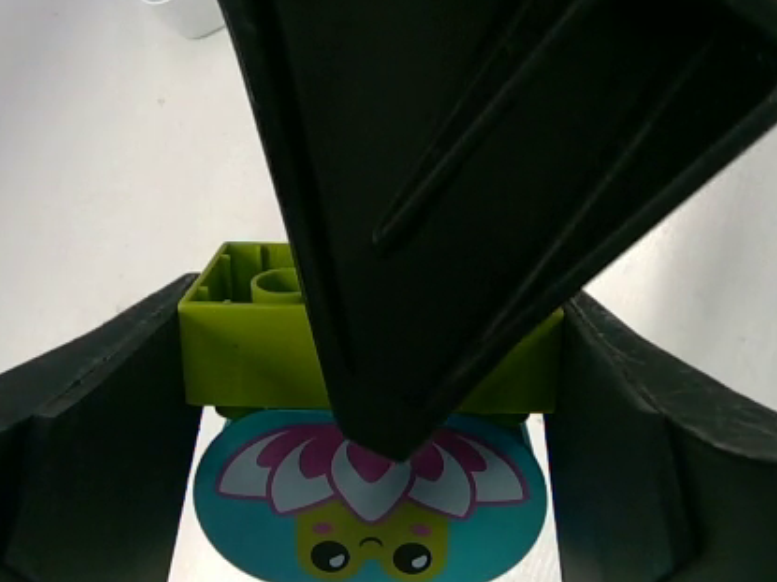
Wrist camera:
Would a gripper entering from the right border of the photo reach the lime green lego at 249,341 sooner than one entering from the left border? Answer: no
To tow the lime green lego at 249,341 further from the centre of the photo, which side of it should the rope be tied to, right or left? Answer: left
